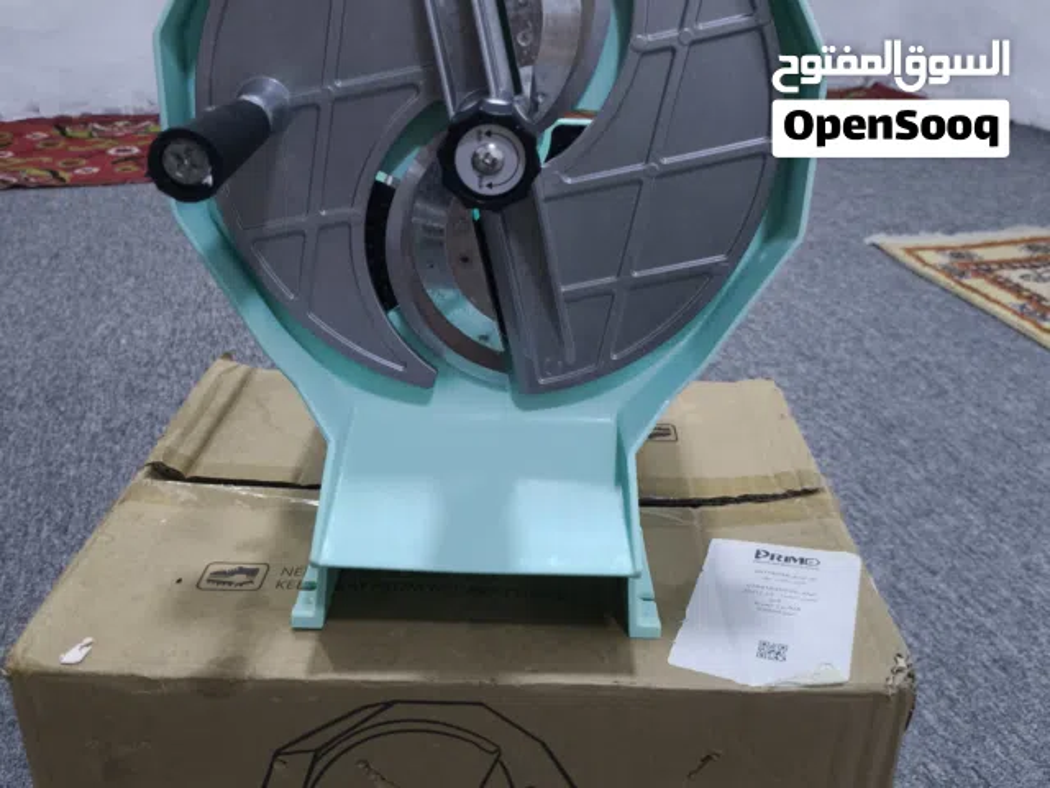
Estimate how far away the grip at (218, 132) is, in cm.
40.8
